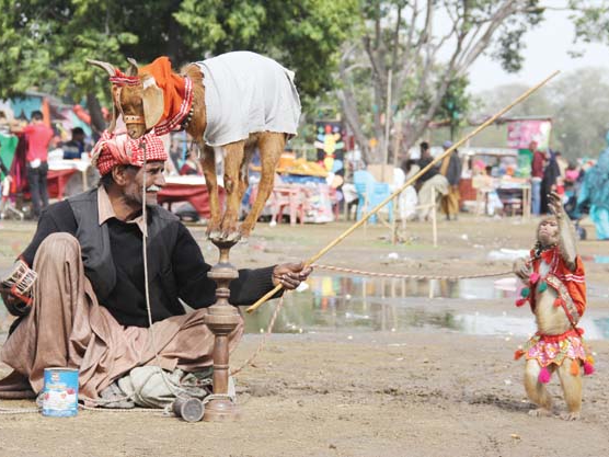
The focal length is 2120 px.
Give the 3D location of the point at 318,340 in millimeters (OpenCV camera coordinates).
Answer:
(101, 822, 15630)

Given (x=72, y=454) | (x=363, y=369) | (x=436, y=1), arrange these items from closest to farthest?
(x=72, y=454) < (x=363, y=369) < (x=436, y=1)

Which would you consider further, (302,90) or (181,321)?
(302,90)

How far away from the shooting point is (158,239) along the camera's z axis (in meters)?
10.7

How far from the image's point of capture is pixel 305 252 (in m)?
29.9

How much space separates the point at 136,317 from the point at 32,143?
28160 mm

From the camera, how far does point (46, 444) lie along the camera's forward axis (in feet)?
28.5

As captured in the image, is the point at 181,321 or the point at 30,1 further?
the point at 30,1

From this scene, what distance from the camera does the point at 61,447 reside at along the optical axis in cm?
857

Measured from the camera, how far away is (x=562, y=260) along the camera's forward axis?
1066 centimetres

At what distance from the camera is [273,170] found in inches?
596

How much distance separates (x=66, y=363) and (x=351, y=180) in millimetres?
49324

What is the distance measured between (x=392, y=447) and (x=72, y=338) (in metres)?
1.93

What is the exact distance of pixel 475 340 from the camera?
1593 centimetres

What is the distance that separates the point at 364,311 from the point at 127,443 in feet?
34.6

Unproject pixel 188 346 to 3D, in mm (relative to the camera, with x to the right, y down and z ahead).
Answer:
(-577, 591, 10611)

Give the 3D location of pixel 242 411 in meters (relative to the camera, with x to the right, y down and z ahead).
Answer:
(-0.30, 0.88, 10.19)

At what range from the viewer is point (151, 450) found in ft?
28.0

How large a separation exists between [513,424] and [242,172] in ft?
17.9

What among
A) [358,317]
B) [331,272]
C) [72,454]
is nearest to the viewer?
[72,454]

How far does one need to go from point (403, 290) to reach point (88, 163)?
2068 centimetres

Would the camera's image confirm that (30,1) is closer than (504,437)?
No

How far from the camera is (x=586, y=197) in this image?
39.2 m
